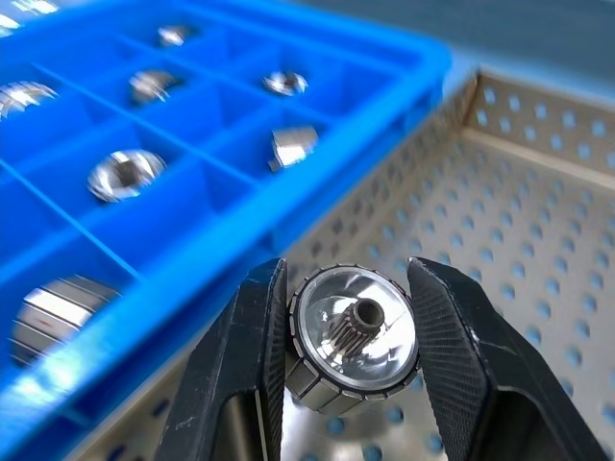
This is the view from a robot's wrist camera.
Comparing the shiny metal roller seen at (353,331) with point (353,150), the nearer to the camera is the shiny metal roller seen at (353,331).
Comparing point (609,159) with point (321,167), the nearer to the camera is point (321,167).
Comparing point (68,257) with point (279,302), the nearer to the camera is point (279,302).
